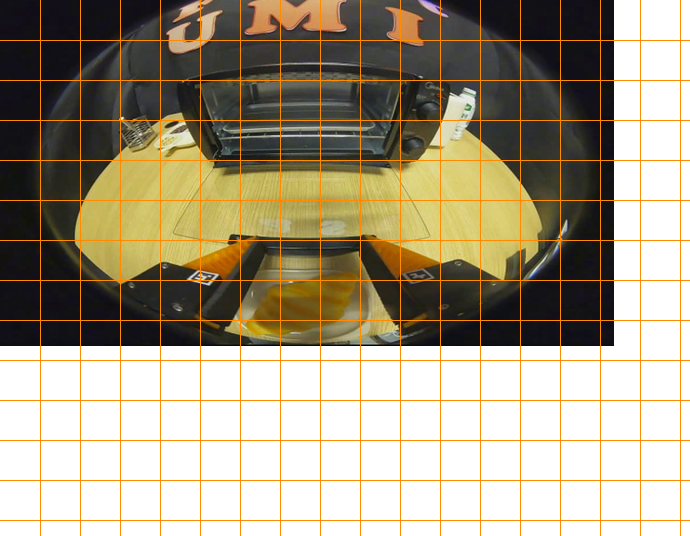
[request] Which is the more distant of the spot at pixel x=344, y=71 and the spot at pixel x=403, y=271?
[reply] The spot at pixel x=344, y=71
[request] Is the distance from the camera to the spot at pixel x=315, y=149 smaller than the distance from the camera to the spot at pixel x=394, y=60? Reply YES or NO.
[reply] YES
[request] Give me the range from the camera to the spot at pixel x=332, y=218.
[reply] 24.9 cm
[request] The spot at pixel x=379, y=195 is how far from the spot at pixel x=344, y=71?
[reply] 21.2 cm
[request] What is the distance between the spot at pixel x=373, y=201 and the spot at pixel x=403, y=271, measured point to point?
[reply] 18.9 cm
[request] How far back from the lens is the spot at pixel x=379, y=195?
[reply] 27.8 cm
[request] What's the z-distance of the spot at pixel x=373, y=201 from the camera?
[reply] 26.8 cm
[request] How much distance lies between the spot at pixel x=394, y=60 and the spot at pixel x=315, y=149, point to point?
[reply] 69.8 cm
